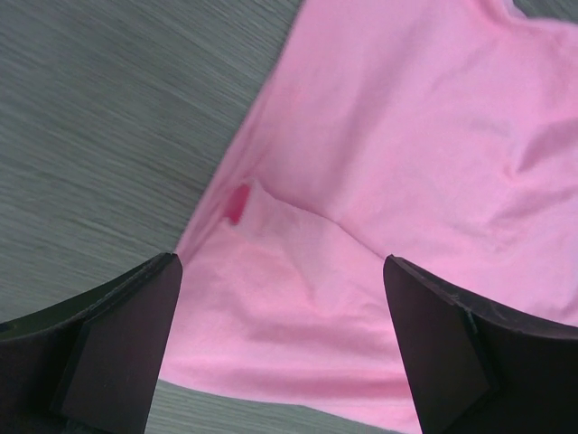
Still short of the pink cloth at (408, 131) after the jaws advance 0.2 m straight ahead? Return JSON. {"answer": false}
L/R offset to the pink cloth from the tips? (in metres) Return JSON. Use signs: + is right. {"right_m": 0.083}
